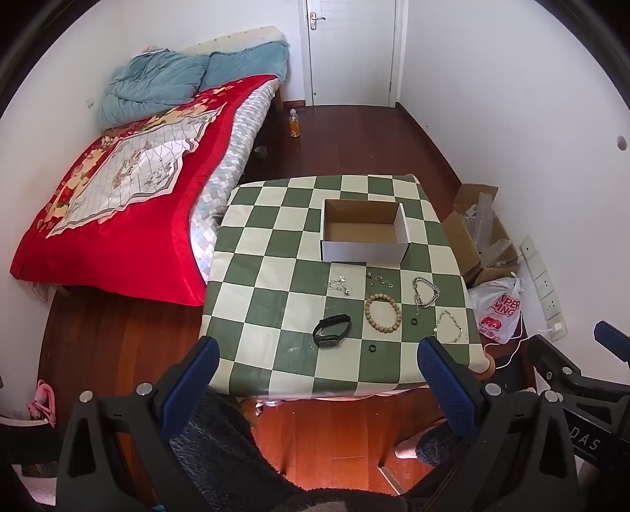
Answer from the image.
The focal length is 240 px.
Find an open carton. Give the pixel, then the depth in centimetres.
column 480, row 232, 93.7 cm
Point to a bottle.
column 294, row 124
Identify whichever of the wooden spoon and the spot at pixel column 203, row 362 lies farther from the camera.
I'd need a view that shows the wooden spoon, and this one doesn't.
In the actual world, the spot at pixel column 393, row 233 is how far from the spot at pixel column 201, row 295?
58.9 cm
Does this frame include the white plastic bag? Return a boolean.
true
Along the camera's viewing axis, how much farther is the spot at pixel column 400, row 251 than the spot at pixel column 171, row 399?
41.4 cm
